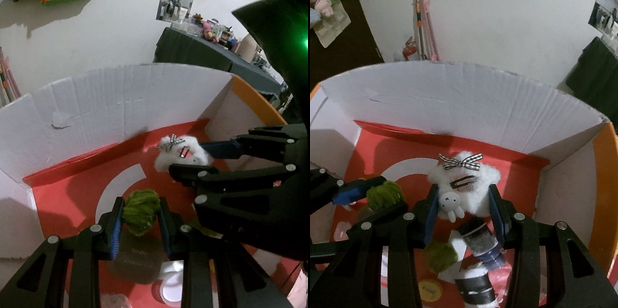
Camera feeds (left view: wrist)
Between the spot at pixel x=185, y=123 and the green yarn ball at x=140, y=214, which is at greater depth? the spot at pixel x=185, y=123
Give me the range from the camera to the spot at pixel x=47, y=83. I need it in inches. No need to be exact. 31 inches
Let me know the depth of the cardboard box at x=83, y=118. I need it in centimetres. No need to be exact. 11 centimetres
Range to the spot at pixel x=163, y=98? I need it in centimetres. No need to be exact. 14 centimetres
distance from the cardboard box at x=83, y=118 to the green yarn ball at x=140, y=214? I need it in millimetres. 90 millimetres
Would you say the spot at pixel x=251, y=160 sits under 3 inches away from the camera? no
